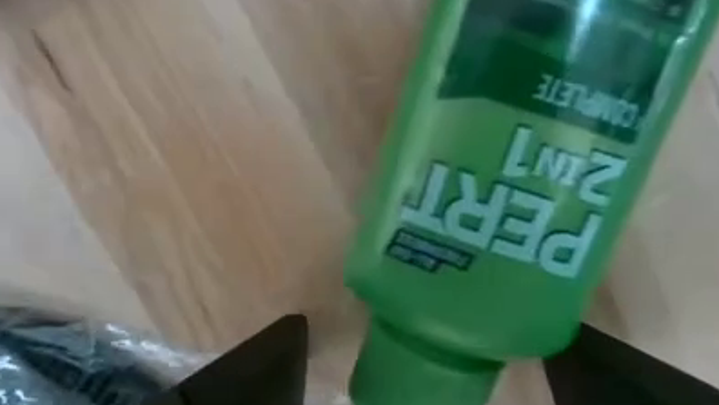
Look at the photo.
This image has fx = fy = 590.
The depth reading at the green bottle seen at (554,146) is 73 millimeters.
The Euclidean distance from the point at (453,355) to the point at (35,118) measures 80 millimeters.
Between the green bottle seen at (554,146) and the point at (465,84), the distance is 13 millimeters.
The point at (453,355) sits 83 millimeters from the camera.
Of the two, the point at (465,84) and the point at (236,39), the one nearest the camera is the point at (465,84).
